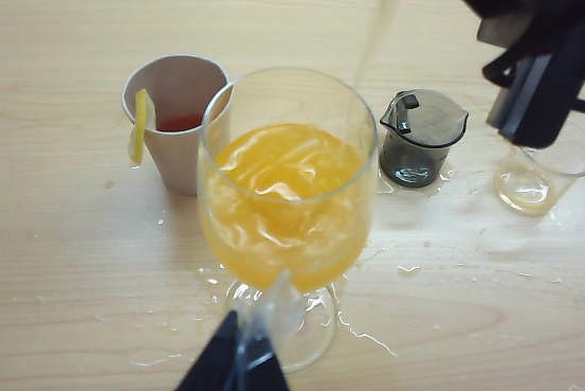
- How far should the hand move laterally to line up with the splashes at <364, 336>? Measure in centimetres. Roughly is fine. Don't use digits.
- right by six centimetres
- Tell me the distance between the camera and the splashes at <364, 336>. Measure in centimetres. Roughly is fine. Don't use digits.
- thirty-two centimetres
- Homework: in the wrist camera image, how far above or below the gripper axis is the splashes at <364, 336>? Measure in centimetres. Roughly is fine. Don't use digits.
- down by nineteen centimetres
